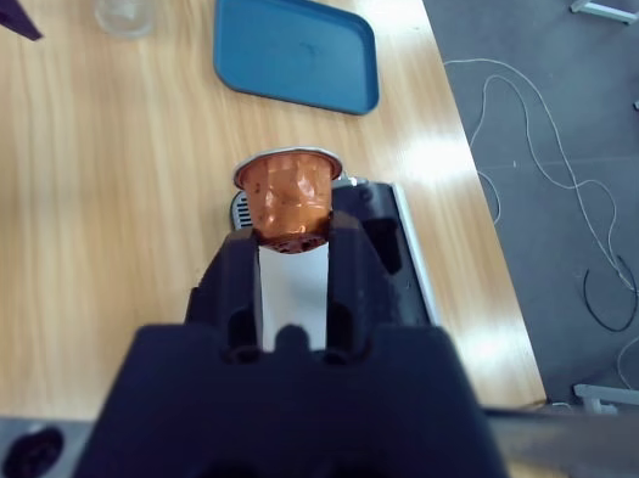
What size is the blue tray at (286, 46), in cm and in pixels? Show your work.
True size ≈ 23.4 cm
Opposite edges: (216, 31), (376, 63)
Apparent size = √((376 - 216)² + (63 - 31)²) = 163 px
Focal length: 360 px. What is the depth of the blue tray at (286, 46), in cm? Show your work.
Distance from the camera = focal length · true size / apparent size = 360 · 23.4 / 163 = 51.7 cm
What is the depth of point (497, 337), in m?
0.509
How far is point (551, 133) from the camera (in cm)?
186.9
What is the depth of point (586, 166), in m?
1.902
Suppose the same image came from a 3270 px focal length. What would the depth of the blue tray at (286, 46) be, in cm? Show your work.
Distance from the camera = focal length · true size / apparent size = 3270 · 23.4 / 163 = 469.4 cm
